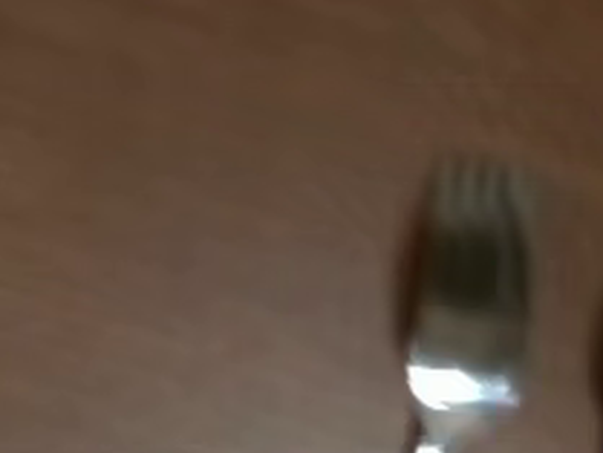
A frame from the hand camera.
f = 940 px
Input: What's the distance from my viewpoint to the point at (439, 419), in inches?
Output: 9.7in
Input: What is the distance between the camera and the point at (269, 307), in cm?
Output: 23.5cm
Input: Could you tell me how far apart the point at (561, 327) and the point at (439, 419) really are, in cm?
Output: 3.9cm
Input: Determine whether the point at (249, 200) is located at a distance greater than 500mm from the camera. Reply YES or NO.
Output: NO
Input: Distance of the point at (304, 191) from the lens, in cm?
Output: 23.0cm
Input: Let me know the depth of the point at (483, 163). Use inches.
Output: 9.2in
